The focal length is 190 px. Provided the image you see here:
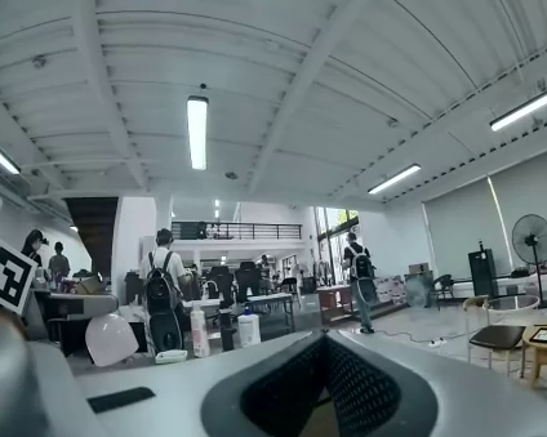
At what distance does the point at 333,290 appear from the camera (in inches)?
152.14

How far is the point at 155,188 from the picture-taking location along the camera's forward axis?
3.828 meters

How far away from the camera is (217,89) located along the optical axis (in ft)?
6.739

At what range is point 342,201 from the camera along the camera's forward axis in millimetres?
4939

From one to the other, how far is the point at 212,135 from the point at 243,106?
0.726 m

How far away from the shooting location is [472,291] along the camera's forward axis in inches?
106.21

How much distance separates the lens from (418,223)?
167.98 inches

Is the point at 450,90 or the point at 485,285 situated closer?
the point at 450,90

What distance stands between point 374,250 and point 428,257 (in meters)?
1.831

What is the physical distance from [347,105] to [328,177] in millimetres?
1937

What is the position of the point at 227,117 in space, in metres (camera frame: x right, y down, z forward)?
(-0.629, -1.300, 2.492)

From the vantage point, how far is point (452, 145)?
251.4 centimetres

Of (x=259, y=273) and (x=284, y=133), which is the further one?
(x=259, y=273)

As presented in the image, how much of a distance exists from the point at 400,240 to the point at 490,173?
298.1 centimetres

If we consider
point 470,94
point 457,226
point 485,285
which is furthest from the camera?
point 457,226

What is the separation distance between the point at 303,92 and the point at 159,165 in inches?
110.46

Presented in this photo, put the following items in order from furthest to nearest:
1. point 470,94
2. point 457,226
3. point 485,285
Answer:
point 457,226, point 485,285, point 470,94

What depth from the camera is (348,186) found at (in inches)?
165.54

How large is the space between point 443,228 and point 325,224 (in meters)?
3.304

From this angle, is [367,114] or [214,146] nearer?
[367,114]

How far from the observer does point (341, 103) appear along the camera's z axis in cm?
216.9

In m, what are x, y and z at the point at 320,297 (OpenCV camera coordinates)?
(0.969, 1.702, 3.908)

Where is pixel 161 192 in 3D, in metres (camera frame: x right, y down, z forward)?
(-2.232, -0.533, 3.850)
